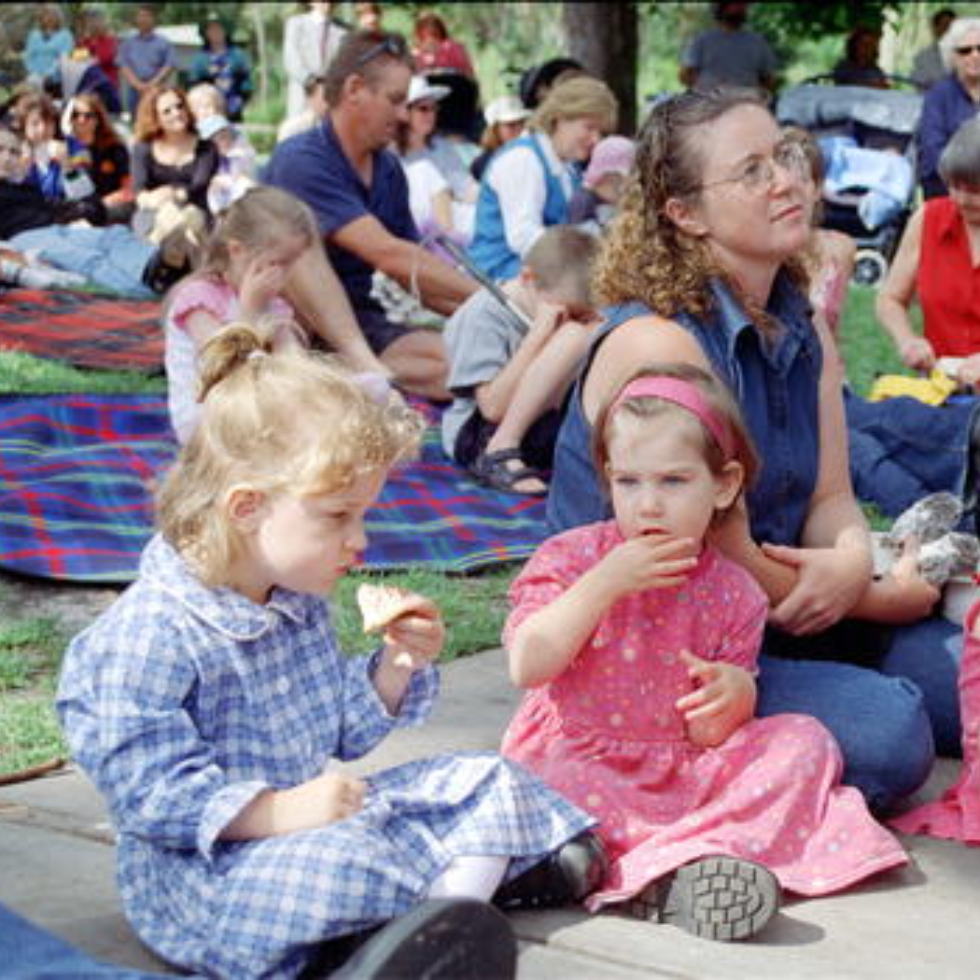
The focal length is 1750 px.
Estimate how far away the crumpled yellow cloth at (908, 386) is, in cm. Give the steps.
Endpoints: (873, 383), (957, 390)
Actual size ~ 31.6 cm
Apparent size = sqrt((957 - 873)**2 + (390 - 383)**2) = 84 px
Distance = focal length * actual size / apparent size = 1750 * 31.6 / 84 = 658.3 cm
